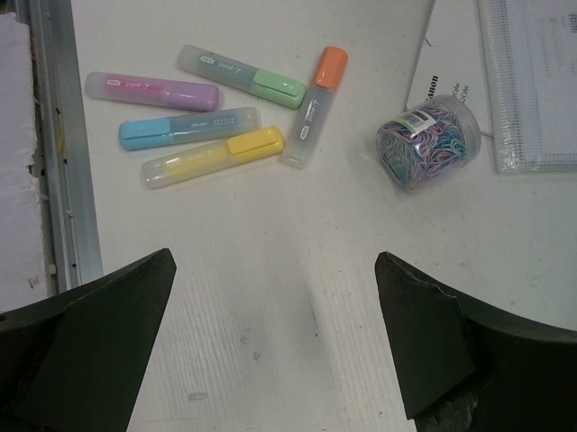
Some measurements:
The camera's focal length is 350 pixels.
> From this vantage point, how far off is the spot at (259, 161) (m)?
0.303 m
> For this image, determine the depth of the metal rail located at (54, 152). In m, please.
0.322 m
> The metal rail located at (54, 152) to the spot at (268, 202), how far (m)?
0.206 m
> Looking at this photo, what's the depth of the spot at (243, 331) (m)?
0.271 m
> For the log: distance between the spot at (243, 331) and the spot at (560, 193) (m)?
0.290 m
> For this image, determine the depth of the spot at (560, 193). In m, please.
0.300 m
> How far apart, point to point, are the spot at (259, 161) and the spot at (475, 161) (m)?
0.188 m
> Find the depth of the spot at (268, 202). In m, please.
0.295 m
